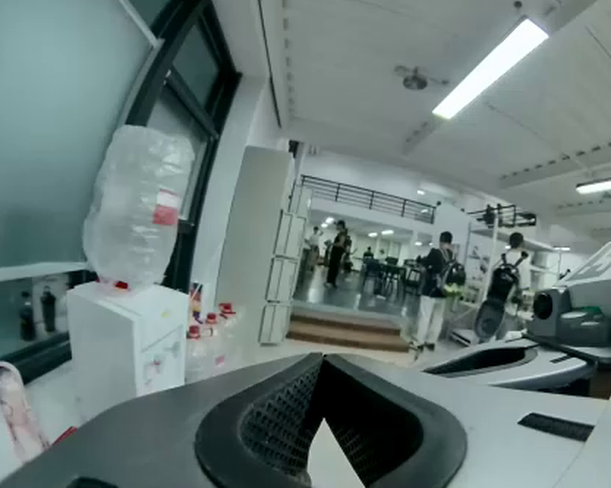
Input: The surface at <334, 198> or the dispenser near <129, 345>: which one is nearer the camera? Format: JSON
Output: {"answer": "dispenser near <129, 345>"}
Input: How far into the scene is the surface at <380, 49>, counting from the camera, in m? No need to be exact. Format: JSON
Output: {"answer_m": 1.5}
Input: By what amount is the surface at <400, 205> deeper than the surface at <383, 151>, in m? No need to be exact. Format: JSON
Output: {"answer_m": 0.7}
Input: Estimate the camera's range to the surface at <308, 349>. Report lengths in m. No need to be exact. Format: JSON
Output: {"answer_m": 2.2}
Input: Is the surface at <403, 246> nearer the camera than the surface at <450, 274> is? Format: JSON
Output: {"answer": false}
